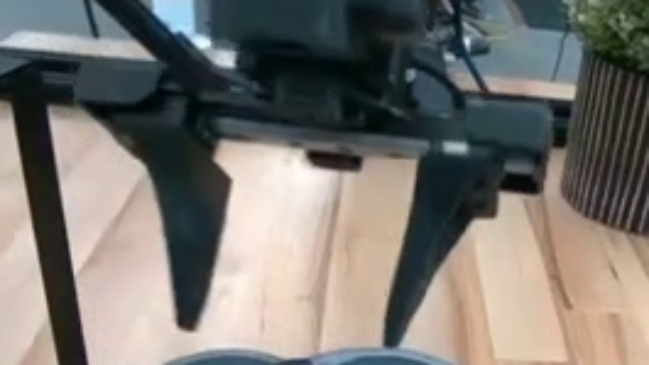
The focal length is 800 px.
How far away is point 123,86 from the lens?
1.055 feet

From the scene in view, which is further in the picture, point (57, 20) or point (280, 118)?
point (57, 20)

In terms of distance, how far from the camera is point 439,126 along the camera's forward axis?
0.305m

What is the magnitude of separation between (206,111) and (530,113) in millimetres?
127

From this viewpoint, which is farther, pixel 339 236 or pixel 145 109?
pixel 339 236

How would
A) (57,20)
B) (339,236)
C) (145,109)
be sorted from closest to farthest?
(145,109)
(339,236)
(57,20)

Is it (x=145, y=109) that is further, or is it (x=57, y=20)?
(x=57, y=20)

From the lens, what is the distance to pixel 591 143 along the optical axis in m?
0.549

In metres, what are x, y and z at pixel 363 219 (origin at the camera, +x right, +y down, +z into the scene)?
(0.028, 0.025, 0.550)

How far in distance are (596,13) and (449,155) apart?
270 millimetres

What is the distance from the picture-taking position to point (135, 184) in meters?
0.578

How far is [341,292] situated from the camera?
0.467 m

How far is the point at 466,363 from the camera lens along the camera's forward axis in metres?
0.407

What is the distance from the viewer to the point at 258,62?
0.307 m

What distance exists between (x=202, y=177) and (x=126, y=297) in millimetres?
156

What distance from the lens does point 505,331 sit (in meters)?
0.433

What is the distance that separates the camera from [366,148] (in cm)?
32.0

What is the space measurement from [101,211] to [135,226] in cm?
2.9

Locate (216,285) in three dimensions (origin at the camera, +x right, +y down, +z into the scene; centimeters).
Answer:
(-5.8, 5.9, 46.9)

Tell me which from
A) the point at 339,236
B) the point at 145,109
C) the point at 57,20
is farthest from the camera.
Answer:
the point at 57,20

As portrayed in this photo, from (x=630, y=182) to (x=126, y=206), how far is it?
337 mm

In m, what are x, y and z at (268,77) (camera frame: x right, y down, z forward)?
(-0.019, -0.039, 0.313)

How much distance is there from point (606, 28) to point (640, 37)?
25 millimetres
